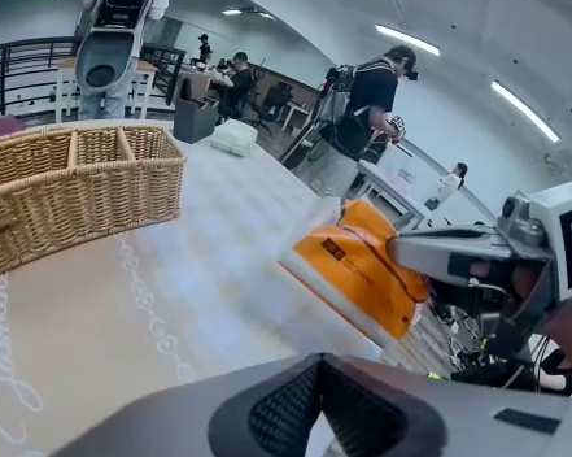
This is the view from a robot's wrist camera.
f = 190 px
**Estimate how far from the lens pixel x=238, y=92 is.
1. 23.5 inches
2. 99.7 inches
3. 48.4 inches**
2. 99.7 inches

**How far back from the lens is pixel x=256, y=165?
1. 21.7 inches
2. 74.6 inches
3. 40.3 inches
4. 138.3 inches**
1. 21.7 inches

**Find out if pixel x=167, y=181 is farther than 20 inches from the camera
1. No
2. Yes**
1. No

**So how much further back is pixel x=199, y=231 than pixel x=314, y=442, then?
1. 6.4 inches
2. 13.3 inches
3. 19.2 inches
4. 9.2 inches**
1. 6.4 inches

**Please compute the straight-line distance between pixel x=452, y=362 and pixel x=238, y=92.
1. 163.0 inches
2. 721.9 inches
3. 343.0 inches
4. 77.4 inches**
1. 163.0 inches

**Measure how far pixel x=199, y=231 and pixel x=164, y=313 are from each other.
1. 3.5 inches
2. 7.4 inches
3. 10.8 inches
4. 5.1 inches**
4. 5.1 inches

**Tell me the distance from the camera to pixel x=164, y=313.
1. 6.7 inches
2. 13.2 inches**
1. 6.7 inches

**What is the direct line distance between pixel x=256, y=165 and pixel x=167, y=181?
1. 8.1 inches
2. 13.6 inches**
2. 13.6 inches

